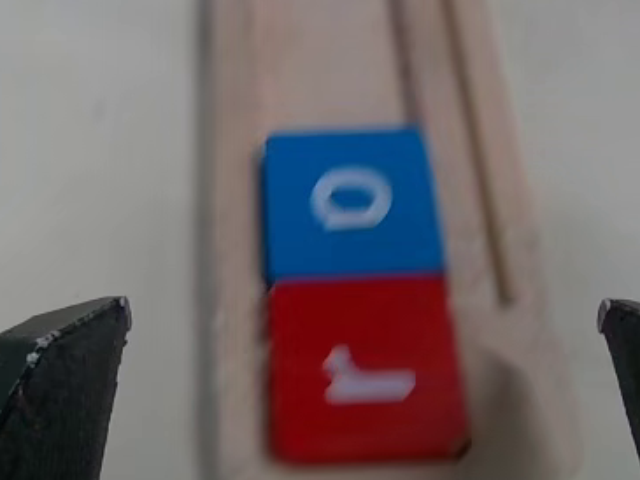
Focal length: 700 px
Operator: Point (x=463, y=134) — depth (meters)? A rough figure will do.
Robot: The depth is 0.14 m.
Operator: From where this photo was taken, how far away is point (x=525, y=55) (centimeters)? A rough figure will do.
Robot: 15 cm from the camera.
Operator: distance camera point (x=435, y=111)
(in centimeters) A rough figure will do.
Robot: The depth is 14 cm.
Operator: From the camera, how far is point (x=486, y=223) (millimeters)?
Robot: I'd say 133 mm.
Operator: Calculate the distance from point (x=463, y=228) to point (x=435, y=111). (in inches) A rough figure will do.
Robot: Best guess: 1 in.
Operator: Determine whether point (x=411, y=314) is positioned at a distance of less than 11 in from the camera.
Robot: Yes.
